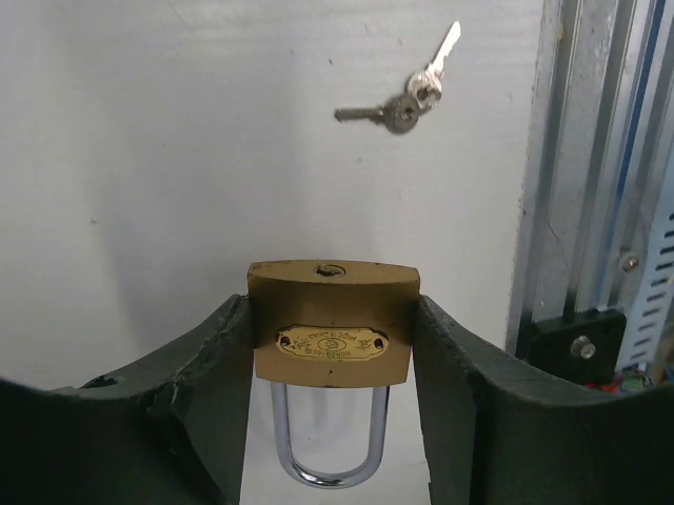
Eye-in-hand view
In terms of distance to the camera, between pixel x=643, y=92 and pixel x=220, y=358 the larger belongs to pixel x=643, y=92.
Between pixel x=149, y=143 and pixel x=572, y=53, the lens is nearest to pixel x=149, y=143.
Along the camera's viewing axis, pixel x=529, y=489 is 6.1 cm out.
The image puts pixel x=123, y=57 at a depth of 13.6 cm.
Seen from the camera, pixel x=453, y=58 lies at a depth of 16.5 cm.
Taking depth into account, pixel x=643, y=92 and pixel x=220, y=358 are 22.9 cm apart.
